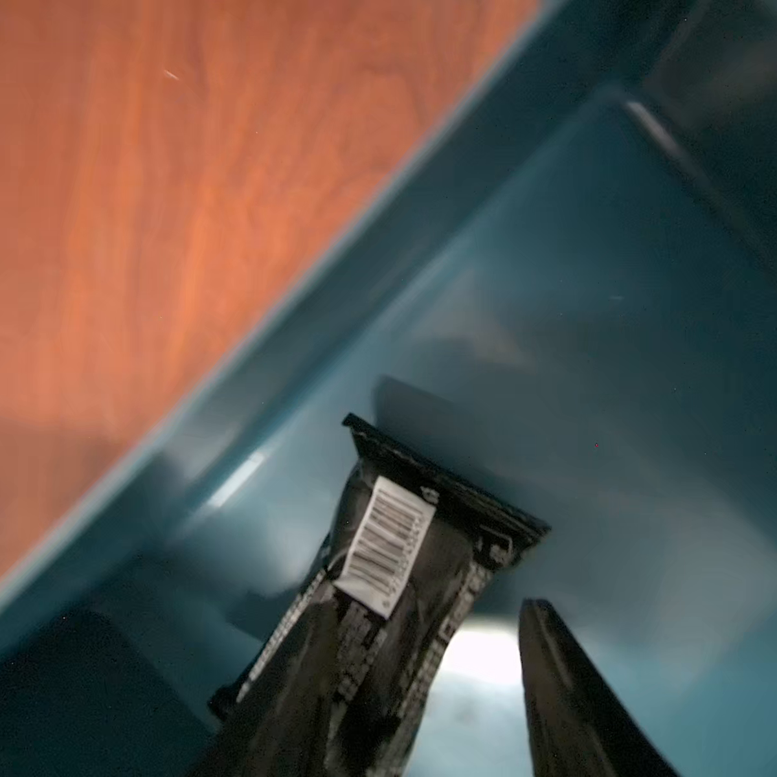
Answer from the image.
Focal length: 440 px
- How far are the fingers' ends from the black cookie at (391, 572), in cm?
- 1.7 cm
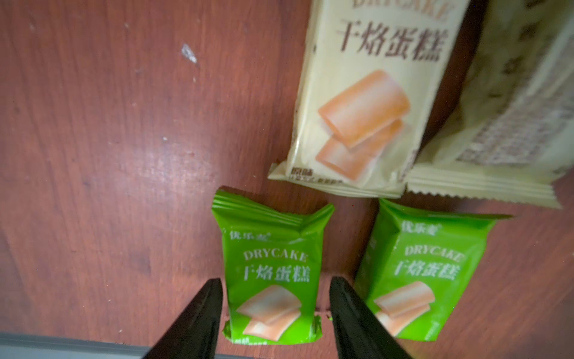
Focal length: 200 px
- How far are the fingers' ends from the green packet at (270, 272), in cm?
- 1.6 cm
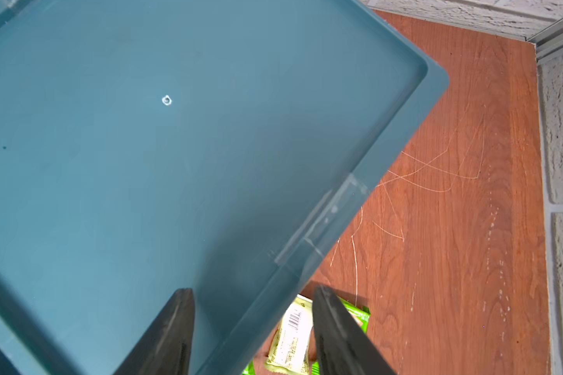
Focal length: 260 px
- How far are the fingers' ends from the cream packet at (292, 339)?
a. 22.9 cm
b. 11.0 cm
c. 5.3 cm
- a
